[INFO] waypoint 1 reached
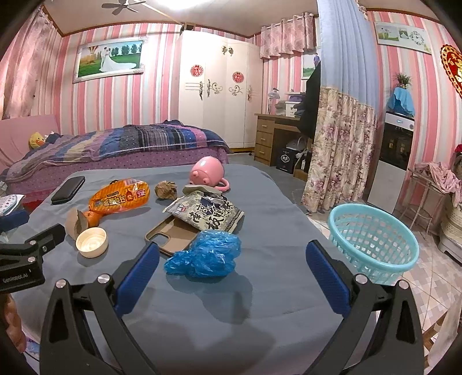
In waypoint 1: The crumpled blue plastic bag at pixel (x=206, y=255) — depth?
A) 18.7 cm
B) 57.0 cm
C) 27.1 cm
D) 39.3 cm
A) 18.7 cm
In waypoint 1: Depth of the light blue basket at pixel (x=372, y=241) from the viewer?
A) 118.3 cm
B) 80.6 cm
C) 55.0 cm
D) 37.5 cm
D) 37.5 cm
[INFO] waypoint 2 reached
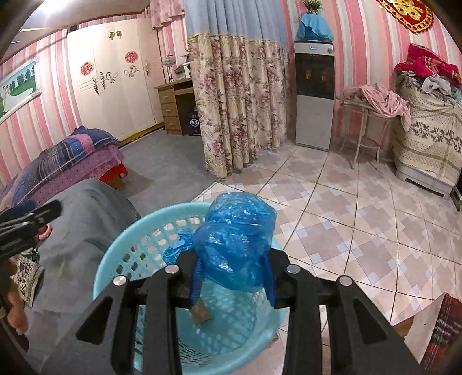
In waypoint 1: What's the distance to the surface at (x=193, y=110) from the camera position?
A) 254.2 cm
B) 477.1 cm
A) 254.2 cm
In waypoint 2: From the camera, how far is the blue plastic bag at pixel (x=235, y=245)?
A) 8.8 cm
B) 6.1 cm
A) 8.8 cm
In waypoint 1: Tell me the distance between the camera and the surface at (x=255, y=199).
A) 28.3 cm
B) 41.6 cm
B) 41.6 cm
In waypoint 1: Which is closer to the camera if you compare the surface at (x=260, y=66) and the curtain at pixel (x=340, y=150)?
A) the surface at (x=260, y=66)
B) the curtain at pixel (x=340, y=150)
B) the curtain at pixel (x=340, y=150)
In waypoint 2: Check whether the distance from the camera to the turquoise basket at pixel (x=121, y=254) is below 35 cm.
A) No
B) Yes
B) Yes
